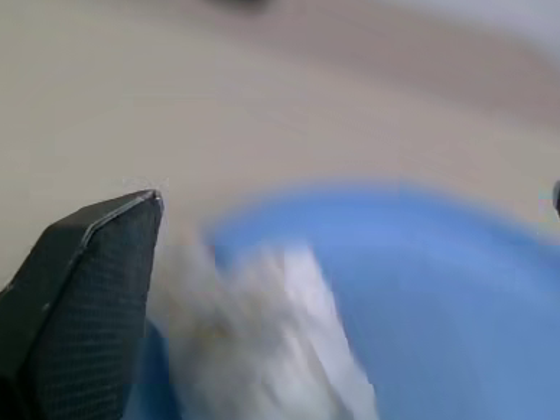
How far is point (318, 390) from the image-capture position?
0.471 ft

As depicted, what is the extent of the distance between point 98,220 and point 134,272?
14 millimetres

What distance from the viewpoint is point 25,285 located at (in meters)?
0.068

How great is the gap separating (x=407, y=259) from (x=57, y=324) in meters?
0.181

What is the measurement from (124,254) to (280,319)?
0.070m

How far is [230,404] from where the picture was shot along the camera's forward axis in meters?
0.138

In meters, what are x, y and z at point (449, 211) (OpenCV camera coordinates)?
(0.070, 0.000, 0.233)

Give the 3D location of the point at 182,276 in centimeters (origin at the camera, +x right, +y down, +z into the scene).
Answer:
(-2.7, 1.8, 16.4)

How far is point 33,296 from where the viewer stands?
0.217 ft

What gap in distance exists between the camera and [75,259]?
0.071 m

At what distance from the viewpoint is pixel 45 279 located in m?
0.068

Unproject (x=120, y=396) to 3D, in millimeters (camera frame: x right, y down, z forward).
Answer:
(-22, 26, 82)

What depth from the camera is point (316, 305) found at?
15.5cm

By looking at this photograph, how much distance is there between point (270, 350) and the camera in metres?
0.143

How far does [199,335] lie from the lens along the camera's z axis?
0.149m
